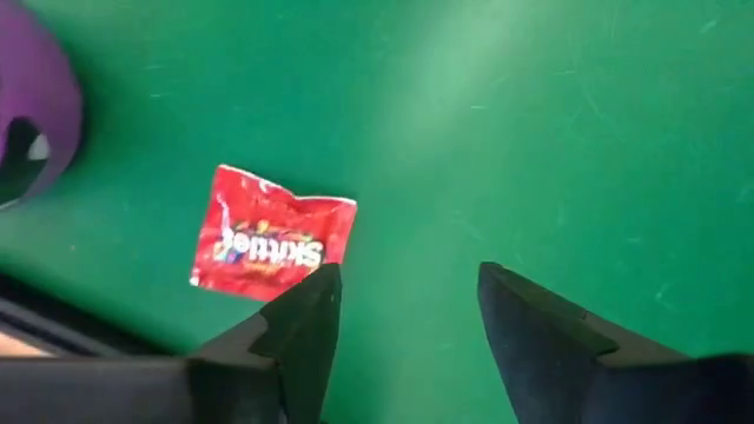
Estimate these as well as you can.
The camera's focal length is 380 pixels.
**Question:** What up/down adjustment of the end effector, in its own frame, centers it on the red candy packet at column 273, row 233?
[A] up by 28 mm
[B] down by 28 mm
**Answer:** B

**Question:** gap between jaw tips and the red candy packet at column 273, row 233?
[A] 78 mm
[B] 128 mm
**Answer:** B

